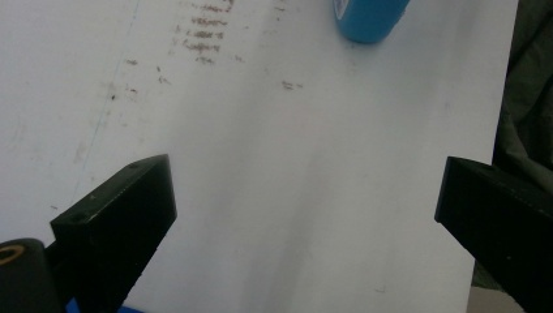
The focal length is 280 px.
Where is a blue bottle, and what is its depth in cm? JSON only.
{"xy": [367, 17], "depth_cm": 19.3}
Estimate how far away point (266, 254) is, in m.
0.204
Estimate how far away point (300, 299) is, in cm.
20.0
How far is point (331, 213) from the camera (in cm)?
20.8
